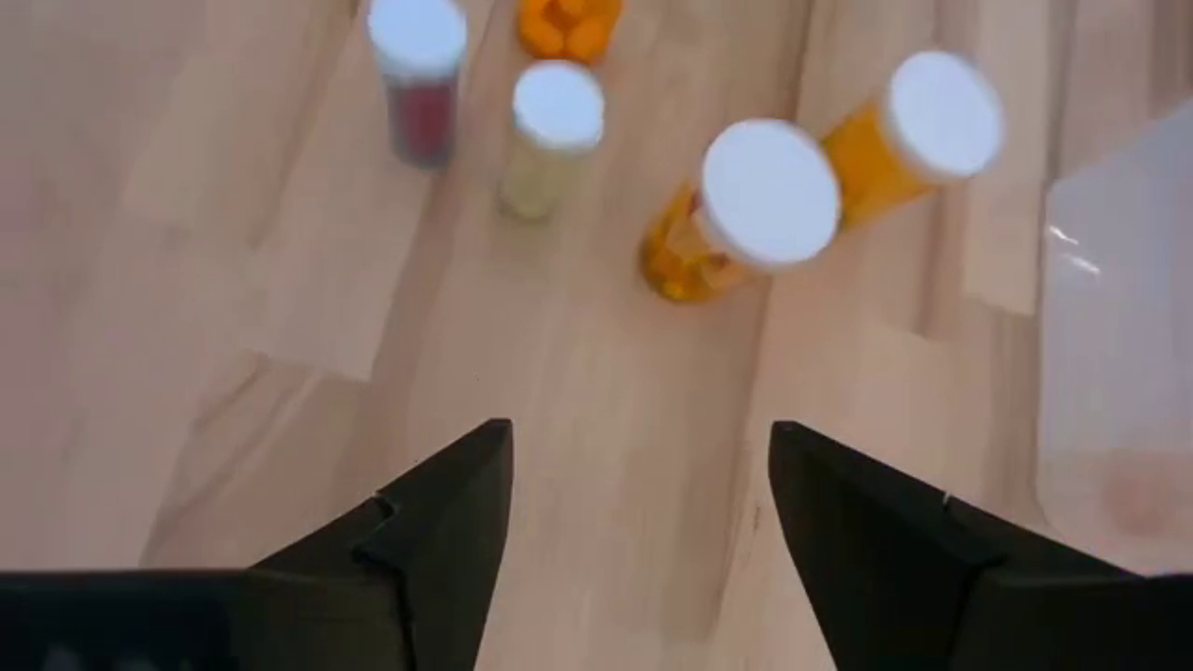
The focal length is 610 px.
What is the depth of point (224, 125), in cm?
20.5
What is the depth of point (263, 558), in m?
0.186
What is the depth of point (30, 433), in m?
0.176
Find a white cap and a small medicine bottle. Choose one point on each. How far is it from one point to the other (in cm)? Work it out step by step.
White cap: at (768, 183), depth ~ 17.9 cm
Small medicine bottle: at (748, 222), depth ~ 17.5 cm
Gap across the image ~ 1.4 cm
Depth gap = 17.9 - 17.5 = 0.4 cm
Straight-line distance = sqrt(gap across the image**2 + depth gap**2) = sqrt(1.4**2 + 0.4**2) = 1.5 cm
